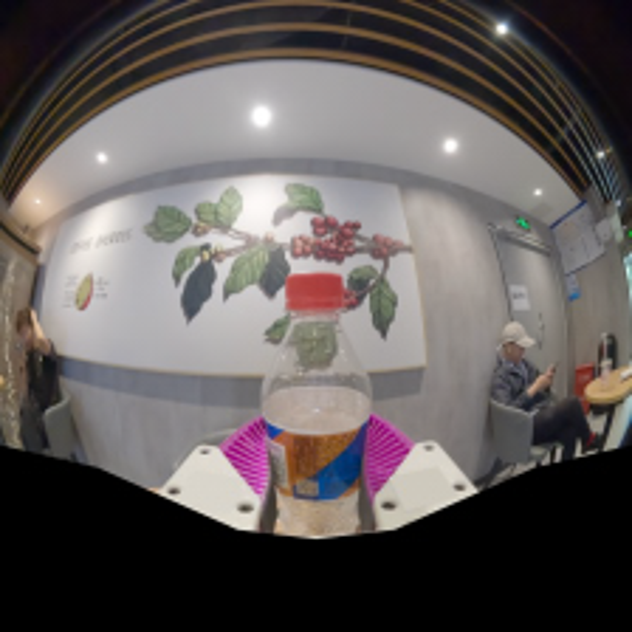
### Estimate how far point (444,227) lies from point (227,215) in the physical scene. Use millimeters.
1479 millimeters

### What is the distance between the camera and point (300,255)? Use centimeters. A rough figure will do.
131 centimeters

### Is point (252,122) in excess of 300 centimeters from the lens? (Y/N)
N

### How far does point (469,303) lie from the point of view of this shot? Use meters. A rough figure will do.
1.44 meters

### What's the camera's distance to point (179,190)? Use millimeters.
1314 millimeters

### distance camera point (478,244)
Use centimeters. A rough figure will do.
157 centimeters

